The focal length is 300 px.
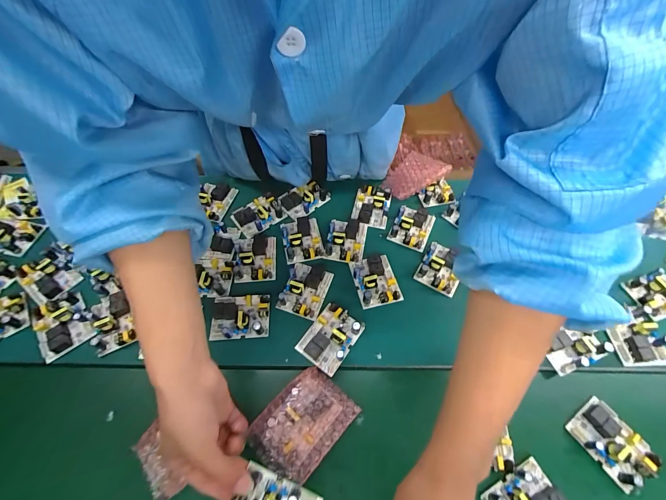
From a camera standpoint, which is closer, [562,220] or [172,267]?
[562,220]

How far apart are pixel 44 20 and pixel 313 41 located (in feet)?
0.52

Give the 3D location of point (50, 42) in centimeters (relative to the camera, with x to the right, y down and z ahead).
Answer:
(-17.3, -12.7, 18.6)

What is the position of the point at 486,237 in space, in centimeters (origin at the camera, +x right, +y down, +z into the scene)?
(11.1, -0.9, 22.1)

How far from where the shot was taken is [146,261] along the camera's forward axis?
0.27 metres

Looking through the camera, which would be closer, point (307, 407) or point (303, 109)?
point (303, 109)

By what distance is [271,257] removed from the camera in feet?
1.60

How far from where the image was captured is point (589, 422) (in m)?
0.38

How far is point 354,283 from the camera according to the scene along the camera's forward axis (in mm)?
466

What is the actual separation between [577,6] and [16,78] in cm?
30.5

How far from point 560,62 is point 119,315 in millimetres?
544

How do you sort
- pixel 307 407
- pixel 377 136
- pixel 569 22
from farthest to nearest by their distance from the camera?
1. pixel 377 136
2. pixel 307 407
3. pixel 569 22

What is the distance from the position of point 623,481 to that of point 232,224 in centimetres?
63.3

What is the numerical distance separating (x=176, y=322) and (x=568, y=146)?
0.33 meters

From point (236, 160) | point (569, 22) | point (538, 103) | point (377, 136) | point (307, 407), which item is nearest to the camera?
point (569, 22)

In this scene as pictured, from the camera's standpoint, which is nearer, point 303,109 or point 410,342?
point 303,109

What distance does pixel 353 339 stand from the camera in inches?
16.60

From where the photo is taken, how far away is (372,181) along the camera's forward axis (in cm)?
58.3

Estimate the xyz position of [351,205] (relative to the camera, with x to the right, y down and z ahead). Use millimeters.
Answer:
(33, -80, 552)

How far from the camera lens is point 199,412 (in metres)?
0.27

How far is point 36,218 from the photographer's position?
54.3 cm

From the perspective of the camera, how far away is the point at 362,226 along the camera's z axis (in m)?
0.52

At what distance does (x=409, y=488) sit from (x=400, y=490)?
1.1 cm
